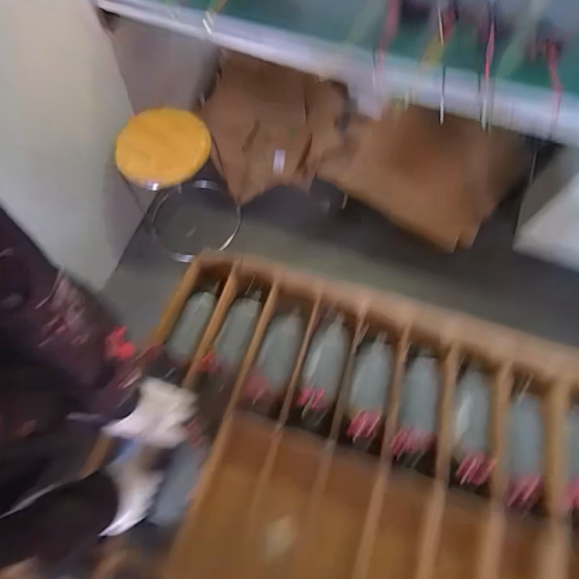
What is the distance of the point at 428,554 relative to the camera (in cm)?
62.6

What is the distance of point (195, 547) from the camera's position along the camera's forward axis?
676 millimetres

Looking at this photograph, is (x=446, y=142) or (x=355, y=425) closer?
(x=355, y=425)

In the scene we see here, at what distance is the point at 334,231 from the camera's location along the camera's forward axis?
5.567 ft

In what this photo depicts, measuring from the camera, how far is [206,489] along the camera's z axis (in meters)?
0.736

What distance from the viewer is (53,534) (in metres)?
0.480

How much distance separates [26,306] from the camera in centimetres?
35.9

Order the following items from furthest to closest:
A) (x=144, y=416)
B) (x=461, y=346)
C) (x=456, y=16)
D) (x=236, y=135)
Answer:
(x=236, y=135) → (x=456, y=16) → (x=461, y=346) → (x=144, y=416)

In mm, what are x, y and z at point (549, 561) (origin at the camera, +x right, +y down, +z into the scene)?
(401, 420, 617)

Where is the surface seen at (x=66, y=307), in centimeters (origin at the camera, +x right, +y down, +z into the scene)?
(-21.8, 1.7, 39.0)

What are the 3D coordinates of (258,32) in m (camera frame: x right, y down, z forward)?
(-0.078, -0.636, 0.988)

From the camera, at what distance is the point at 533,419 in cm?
71.4

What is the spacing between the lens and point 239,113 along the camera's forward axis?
5.997 ft

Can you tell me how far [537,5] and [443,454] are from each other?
897 millimetres

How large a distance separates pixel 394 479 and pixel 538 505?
0.228m

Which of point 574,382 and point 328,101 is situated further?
point 328,101

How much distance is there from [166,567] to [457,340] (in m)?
0.643

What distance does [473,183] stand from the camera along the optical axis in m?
1.587

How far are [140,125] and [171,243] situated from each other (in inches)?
18.87

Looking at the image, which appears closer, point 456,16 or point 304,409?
point 304,409

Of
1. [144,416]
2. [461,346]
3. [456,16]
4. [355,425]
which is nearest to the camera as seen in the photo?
[144,416]

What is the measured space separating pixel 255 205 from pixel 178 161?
548mm

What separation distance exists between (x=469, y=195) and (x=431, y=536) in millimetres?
1321
